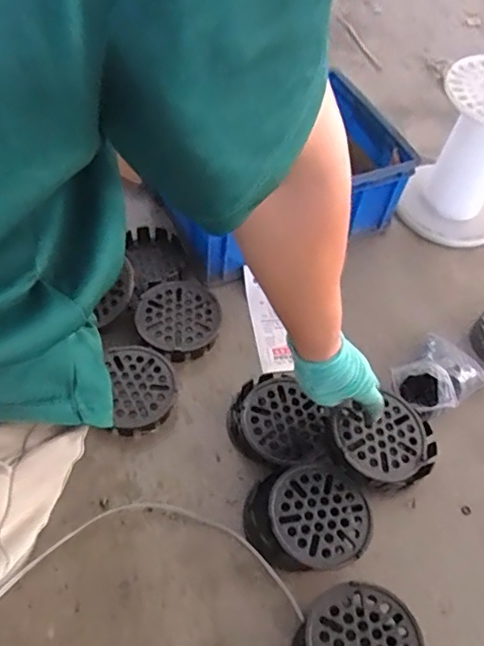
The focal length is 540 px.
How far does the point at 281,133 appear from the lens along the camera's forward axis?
0.997 feet

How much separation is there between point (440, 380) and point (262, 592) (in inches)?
15.22

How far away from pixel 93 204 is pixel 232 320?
571mm

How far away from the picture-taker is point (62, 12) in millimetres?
184

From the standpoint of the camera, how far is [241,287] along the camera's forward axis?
0.927m

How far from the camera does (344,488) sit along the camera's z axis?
26.93 inches

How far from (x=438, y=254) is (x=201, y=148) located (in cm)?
85.8

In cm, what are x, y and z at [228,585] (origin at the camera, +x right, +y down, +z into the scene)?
(-1.7, 33.3, 64.1)

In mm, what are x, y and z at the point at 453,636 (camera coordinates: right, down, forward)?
(260, 386, 626)

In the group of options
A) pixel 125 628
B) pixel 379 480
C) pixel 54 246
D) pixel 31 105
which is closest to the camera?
pixel 31 105

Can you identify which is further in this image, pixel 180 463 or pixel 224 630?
pixel 180 463

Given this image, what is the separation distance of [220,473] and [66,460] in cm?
39.8

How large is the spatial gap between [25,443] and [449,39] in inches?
58.75

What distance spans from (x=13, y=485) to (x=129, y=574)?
15.74 inches

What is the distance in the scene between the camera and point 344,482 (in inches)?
27.17

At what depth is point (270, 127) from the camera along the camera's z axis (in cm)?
29.1

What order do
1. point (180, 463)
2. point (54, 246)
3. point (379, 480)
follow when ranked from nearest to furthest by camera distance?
point (54, 246), point (379, 480), point (180, 463)

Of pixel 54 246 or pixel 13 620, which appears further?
pixel 13 620

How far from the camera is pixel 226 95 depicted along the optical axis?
0.248 meters

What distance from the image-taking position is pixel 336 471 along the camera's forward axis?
700 mm

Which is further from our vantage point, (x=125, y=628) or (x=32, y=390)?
(x=125, y=628)

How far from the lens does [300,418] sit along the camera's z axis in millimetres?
745

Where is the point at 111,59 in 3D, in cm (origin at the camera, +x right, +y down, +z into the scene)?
(-4.8, -9.4, 21.3)
